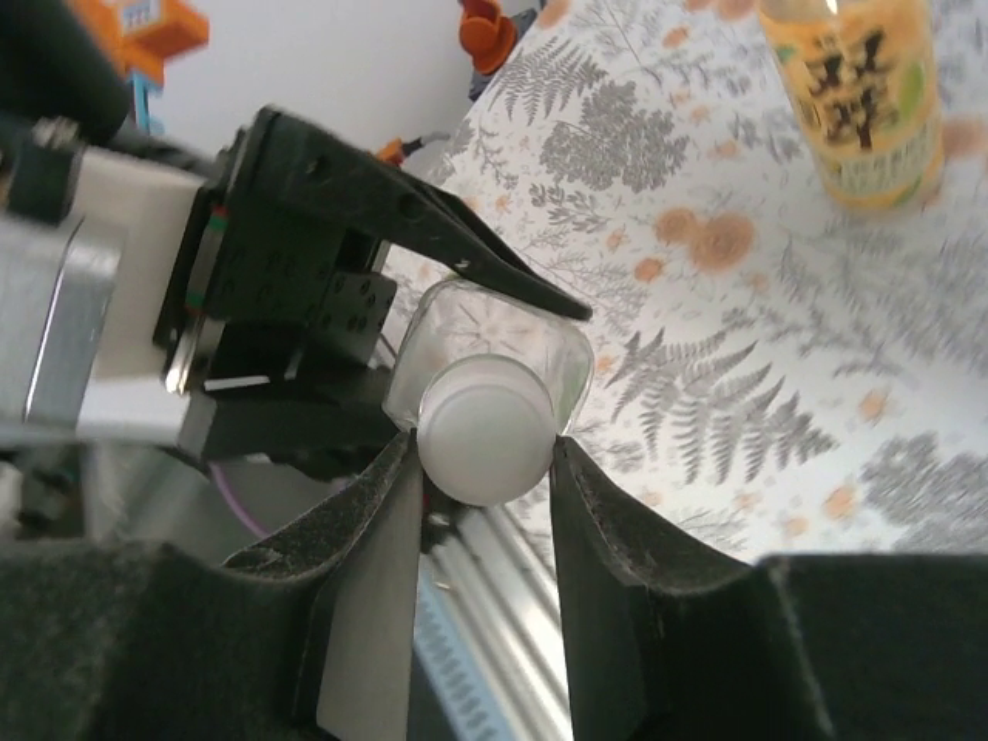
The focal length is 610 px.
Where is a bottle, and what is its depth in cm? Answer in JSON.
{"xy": [856, 62], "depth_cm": 26.2}
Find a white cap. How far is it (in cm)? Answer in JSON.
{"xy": [485, 412], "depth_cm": 14.1}
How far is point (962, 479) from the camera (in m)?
0.31
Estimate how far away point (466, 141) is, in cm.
66.2
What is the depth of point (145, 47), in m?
0.55
